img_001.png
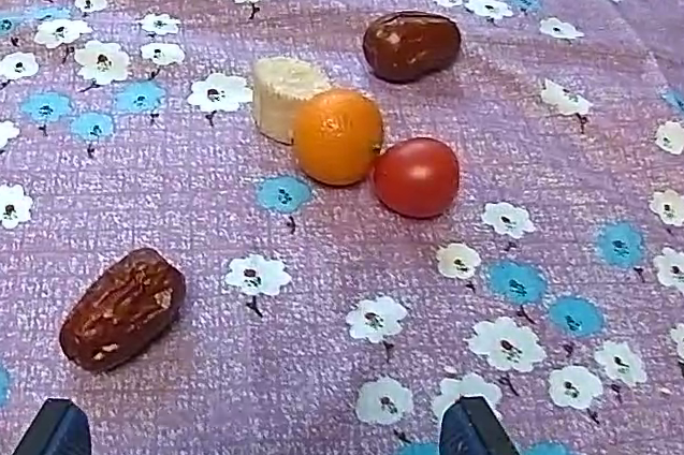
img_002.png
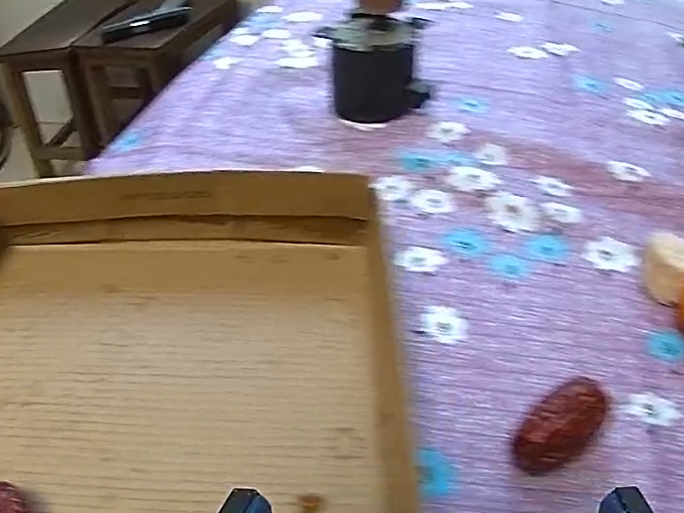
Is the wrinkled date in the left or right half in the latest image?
Right
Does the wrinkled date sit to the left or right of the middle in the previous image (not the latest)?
Left
